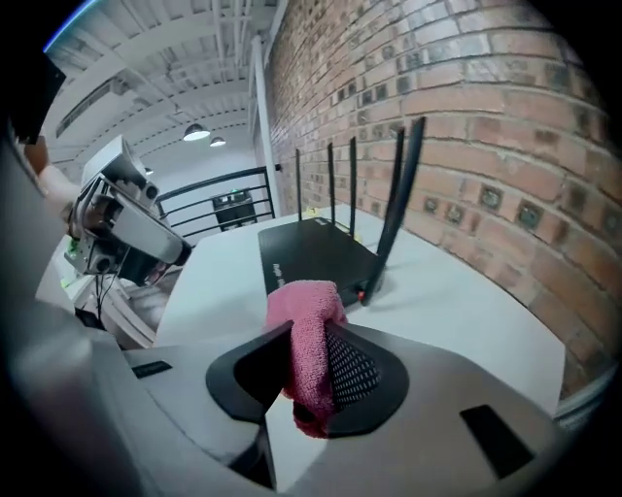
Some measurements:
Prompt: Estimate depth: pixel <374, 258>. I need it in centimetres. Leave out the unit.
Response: 22.0

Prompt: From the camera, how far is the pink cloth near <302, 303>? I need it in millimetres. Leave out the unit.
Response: 104

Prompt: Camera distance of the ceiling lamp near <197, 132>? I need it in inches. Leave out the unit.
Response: 75.5

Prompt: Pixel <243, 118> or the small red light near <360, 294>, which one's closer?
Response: small red light near <360, 294>

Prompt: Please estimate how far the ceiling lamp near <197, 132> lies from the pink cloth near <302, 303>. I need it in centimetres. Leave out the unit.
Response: 353.4

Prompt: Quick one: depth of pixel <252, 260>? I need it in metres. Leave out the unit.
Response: 0.326

